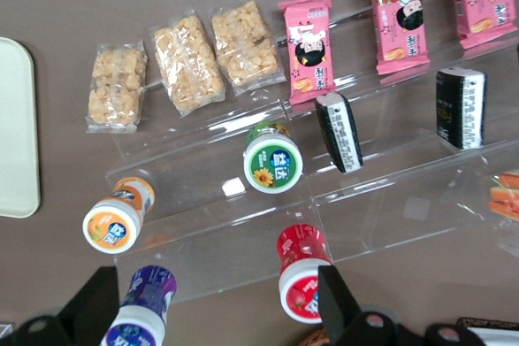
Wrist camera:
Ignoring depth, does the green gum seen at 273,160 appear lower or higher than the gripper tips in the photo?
higher
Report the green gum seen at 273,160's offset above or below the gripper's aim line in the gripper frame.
2.4 cm up
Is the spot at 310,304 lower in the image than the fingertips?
yep
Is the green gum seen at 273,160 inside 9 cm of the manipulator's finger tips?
nope
